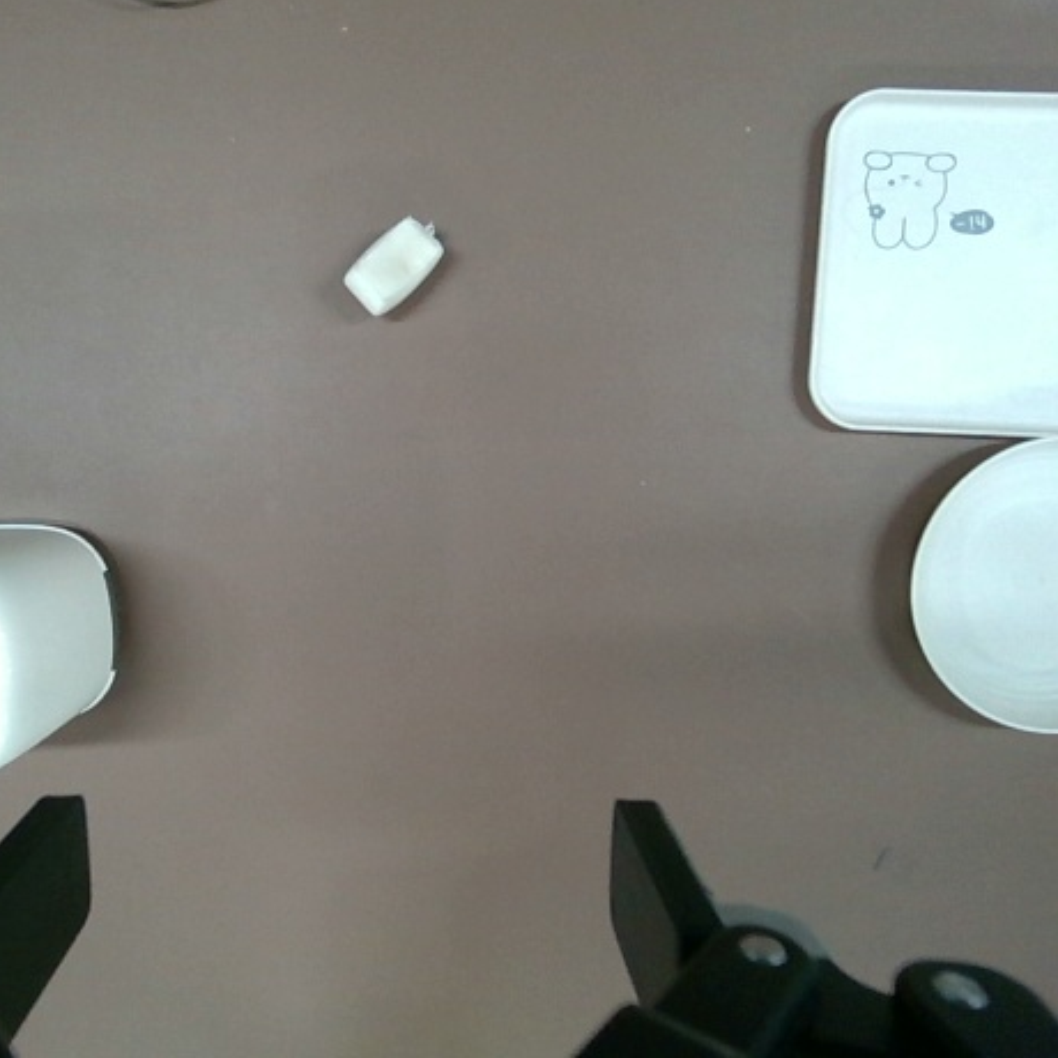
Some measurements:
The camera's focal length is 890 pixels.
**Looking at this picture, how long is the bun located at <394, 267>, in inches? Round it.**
3

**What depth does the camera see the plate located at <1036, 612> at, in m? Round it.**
0.61

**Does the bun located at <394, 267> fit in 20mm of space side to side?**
No

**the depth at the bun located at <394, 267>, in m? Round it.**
0.58

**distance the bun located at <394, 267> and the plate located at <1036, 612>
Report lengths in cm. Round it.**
50

